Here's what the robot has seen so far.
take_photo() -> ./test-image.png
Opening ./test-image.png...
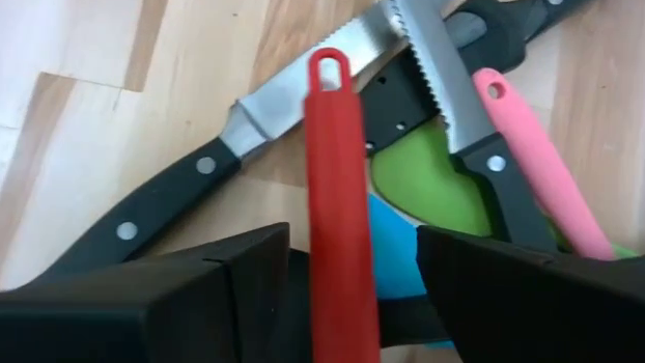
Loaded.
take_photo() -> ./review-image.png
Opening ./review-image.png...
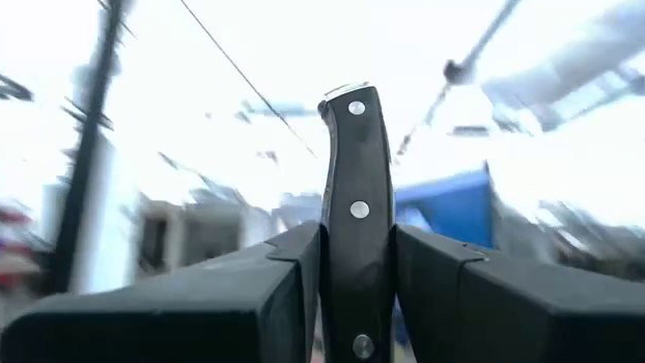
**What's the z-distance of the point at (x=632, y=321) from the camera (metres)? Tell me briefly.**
0.042 m, roughly.

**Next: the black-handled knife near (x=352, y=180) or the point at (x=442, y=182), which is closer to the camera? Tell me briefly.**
It looks like the black-handled knife near (x=352, y=180) is nearer.

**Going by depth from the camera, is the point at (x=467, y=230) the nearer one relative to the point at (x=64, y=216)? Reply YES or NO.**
NO

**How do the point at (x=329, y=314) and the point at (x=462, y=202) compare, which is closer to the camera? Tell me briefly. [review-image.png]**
I'd say the point at (x=329, y=314).

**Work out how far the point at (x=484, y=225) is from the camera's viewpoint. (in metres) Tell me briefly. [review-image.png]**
Looks like 0.683 m.

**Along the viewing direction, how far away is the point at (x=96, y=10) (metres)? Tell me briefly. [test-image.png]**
0.146 m, roughly.

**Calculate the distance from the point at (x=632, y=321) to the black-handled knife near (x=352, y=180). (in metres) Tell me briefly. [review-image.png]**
Roughly 0.074 m.

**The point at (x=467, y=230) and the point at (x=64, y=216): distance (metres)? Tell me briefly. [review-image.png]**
Just about 0.702 m.

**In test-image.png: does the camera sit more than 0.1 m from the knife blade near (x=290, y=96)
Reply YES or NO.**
YES

